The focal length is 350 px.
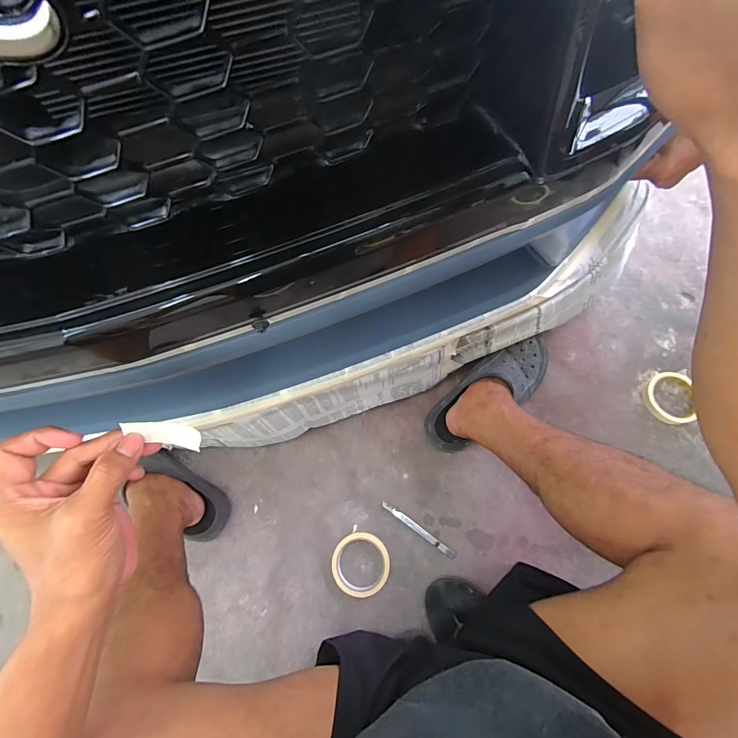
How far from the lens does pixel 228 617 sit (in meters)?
0.590

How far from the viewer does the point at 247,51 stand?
0.181 metres

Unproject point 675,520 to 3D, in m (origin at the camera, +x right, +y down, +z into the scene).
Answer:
(0.309, 0.153, 0.353)

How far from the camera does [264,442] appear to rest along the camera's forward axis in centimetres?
62.1

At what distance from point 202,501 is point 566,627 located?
561 mm

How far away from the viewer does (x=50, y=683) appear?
0.221m

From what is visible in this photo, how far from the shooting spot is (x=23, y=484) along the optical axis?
23.3 centimetres

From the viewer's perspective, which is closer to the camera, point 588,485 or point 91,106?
point 91,106

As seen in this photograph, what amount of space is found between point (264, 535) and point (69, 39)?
0.654m

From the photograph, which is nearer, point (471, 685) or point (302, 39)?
point (302, 39)

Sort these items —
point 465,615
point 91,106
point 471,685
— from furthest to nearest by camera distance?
1. point 465,615
2. point 471,685
3. point 91,106

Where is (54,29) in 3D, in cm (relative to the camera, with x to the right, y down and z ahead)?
(-12.7, -13.7, 14.1)

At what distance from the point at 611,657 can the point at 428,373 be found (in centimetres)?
41.1

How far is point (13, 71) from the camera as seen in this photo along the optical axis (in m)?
0.152

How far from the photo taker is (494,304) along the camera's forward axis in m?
0.517

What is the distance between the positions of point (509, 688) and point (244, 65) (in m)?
0.501

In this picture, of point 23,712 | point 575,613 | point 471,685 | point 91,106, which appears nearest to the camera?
point 91,106

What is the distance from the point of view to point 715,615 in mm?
297

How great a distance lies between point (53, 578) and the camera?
0.222 metres

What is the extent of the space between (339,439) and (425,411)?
17.6 centimetres

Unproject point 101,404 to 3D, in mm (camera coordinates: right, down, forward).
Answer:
(-394, 52, 514)

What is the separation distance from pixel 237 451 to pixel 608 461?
0.600 m

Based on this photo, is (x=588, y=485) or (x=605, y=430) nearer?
(x=588, y=485)
